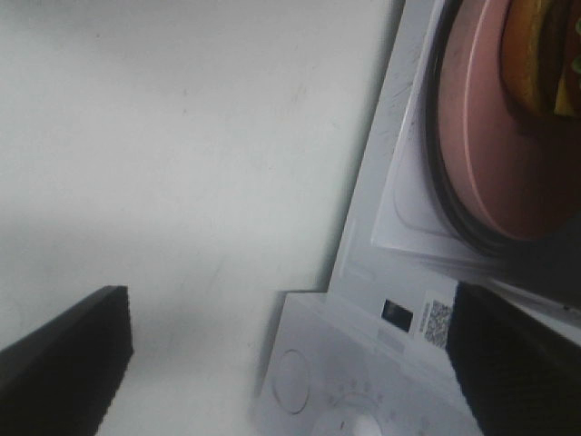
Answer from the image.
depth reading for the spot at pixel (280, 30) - 28.7 cm
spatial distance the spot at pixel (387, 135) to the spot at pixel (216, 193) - 11.6 cm
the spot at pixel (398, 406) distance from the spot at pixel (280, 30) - 22.4 cm
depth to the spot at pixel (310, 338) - 28.1 cm
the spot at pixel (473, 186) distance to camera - 27.7 cm
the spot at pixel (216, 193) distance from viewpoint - 28.3 cm
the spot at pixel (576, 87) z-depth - 28.9 cm
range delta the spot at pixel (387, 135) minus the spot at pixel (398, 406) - 7.4 cm
